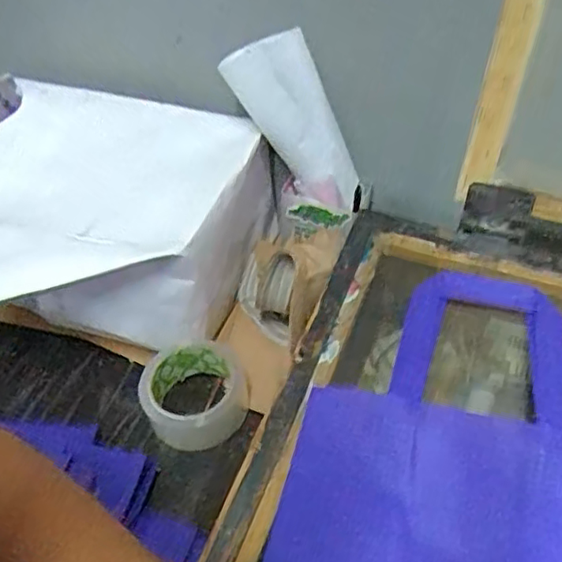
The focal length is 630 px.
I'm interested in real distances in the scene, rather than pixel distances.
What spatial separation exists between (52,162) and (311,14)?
304 mm

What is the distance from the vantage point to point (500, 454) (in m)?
0.417

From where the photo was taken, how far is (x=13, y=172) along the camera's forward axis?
0.686 m

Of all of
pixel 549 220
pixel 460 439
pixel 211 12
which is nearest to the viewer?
pixel 460 439

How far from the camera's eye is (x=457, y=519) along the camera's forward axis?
0.406 meters

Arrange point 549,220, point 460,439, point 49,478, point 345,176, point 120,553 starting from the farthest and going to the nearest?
point 345,176, point 549,220, point 460,439, point 49,478, point 120,553

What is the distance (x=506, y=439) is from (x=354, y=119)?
38.9 cm

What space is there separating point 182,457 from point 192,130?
340mm

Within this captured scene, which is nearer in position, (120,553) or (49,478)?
(120,553)

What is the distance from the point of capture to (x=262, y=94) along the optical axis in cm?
64.7

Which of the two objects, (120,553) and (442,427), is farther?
(442,427)

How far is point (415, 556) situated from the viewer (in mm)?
400

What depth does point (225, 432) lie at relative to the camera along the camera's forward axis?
634 mm

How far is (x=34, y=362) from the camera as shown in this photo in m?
0.688

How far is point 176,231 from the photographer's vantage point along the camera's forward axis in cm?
57.4

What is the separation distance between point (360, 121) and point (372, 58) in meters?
0.095

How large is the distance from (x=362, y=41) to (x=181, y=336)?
32.5 cm

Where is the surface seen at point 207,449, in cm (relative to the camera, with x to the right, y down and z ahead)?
(-7.2, 16.7, 62.6)

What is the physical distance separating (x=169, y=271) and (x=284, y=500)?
0.254 metres

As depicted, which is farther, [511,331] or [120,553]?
[511,331]

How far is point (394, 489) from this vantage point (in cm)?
42.3

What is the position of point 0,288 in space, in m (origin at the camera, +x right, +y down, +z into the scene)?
(-0.233, 0.007, 0.549)

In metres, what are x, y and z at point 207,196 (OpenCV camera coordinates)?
(-0.066, -0.076, 0.588)
